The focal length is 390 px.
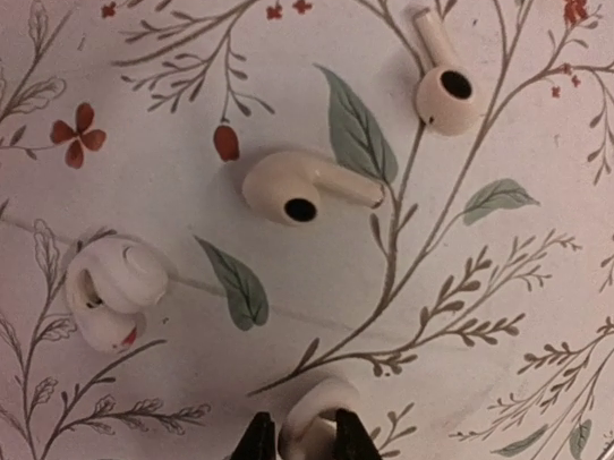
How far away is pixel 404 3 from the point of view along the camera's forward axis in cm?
8.2

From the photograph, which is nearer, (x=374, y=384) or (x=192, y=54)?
(x=192, y=54)

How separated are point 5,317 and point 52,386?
24mm

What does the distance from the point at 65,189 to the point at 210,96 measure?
4.1cm

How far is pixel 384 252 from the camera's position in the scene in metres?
0.095

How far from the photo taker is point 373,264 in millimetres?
95

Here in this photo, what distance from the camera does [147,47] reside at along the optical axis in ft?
0.248

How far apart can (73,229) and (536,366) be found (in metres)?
0.149

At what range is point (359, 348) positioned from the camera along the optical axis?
0.100 meters

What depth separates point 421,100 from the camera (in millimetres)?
81

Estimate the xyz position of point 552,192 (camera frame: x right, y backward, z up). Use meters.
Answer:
(0.073, -0.099, 0.011)

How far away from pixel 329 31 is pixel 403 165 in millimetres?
37

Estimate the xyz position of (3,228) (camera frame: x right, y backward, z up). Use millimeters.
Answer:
(-78, -79, 1)

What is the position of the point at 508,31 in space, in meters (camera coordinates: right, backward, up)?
(0.055, -0.087, 0.054)

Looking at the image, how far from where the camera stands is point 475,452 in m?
0.120

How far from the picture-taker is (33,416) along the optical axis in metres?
0.091

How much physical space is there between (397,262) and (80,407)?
0.100 m

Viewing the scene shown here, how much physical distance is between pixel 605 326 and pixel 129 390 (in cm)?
16.8

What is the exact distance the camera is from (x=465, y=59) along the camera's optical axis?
0.087 metres

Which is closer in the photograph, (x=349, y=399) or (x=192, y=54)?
(x=192, y=54)

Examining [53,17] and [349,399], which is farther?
[349,399]
